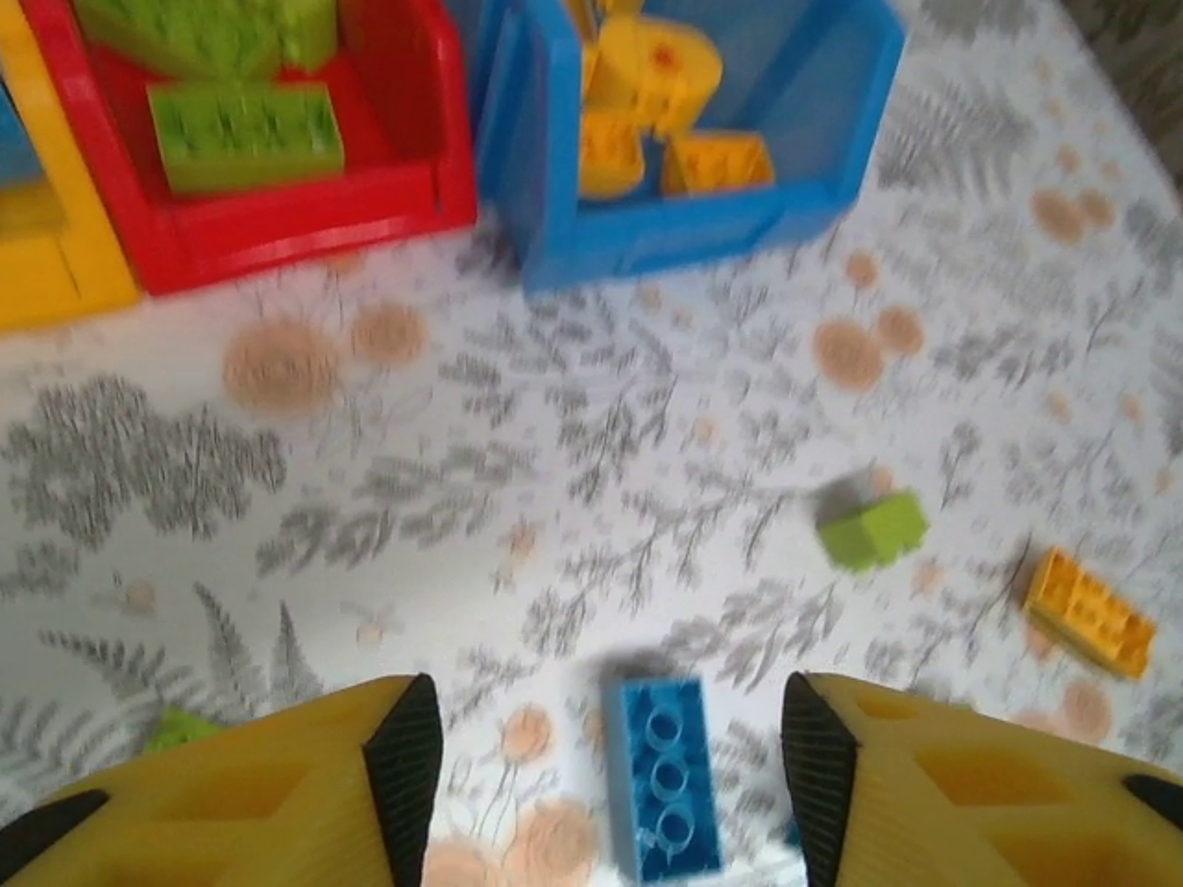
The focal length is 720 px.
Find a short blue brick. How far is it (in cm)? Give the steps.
Location: (655, 719)
Opposite edges: (608, 786), (711, 773)
Apparent size = √((711 − 608)² + (786 − 773)²) = 104 px
Actual size ≈ 3.6 cm
Distance = focal length × actual size ÷ apparent size = 720 × 3.6 ÷ 104 = 24.9 cm
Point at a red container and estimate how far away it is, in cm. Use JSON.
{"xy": [396, 72], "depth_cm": 27.9}
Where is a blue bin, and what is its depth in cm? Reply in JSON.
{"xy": [806, 63], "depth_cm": 30.7}
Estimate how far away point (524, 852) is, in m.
0.242
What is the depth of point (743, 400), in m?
0.331
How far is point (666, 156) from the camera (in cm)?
33.1
